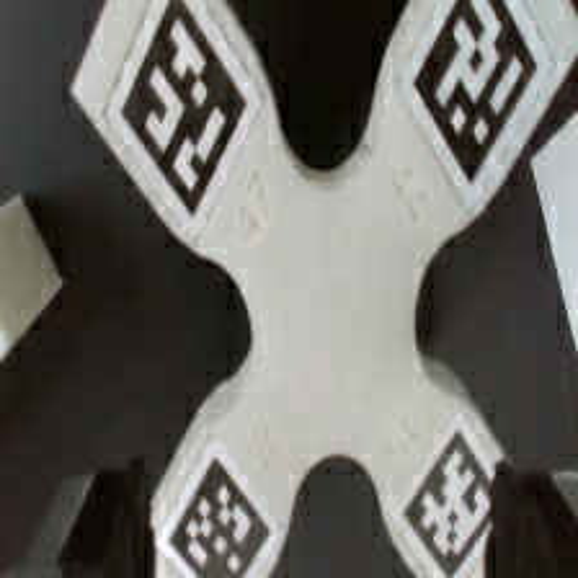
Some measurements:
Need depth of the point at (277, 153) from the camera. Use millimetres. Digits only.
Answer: 93
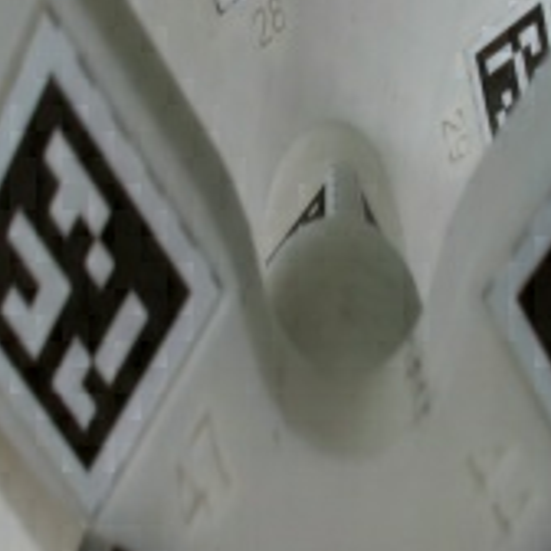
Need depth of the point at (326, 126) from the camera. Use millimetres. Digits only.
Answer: 146
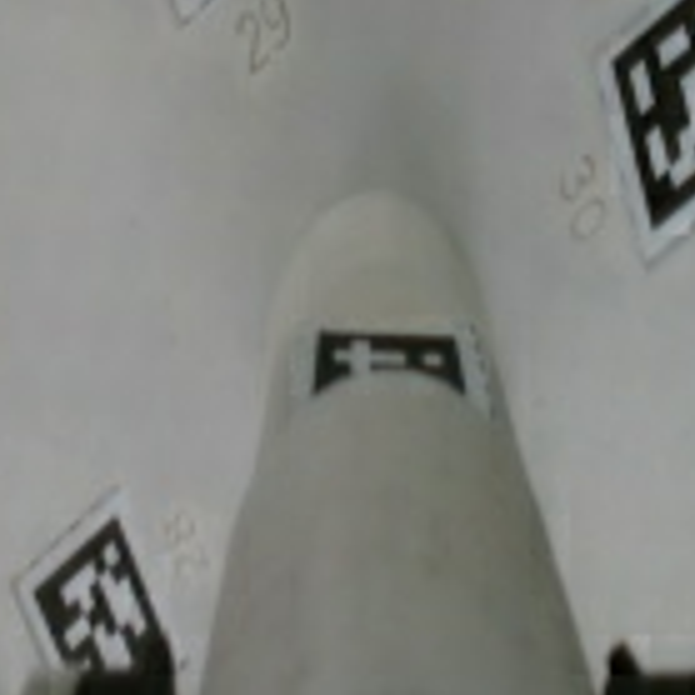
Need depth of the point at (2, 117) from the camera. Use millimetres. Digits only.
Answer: 135
